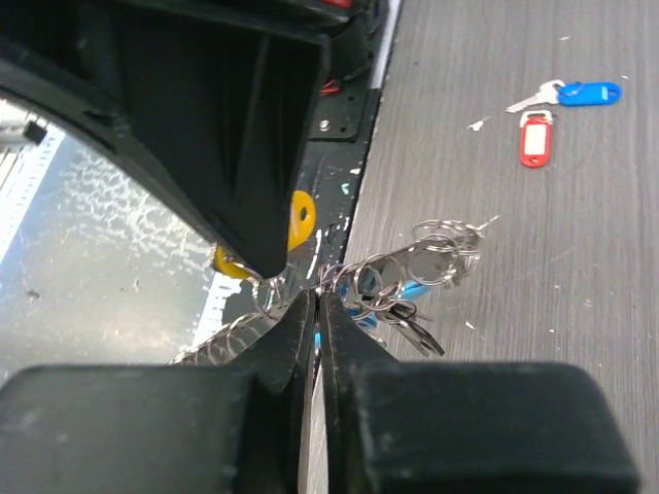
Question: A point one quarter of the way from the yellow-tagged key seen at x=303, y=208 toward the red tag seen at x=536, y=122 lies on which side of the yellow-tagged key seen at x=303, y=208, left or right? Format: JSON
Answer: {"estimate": "right"}

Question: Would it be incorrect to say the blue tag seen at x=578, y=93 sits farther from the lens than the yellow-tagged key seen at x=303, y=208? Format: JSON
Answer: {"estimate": "no"}

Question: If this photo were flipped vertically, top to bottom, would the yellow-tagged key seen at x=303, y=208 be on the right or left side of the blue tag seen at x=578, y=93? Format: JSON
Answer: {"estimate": "left"}

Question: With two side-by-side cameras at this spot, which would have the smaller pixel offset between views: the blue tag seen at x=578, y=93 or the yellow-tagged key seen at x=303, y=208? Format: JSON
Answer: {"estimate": "the blue tag"}

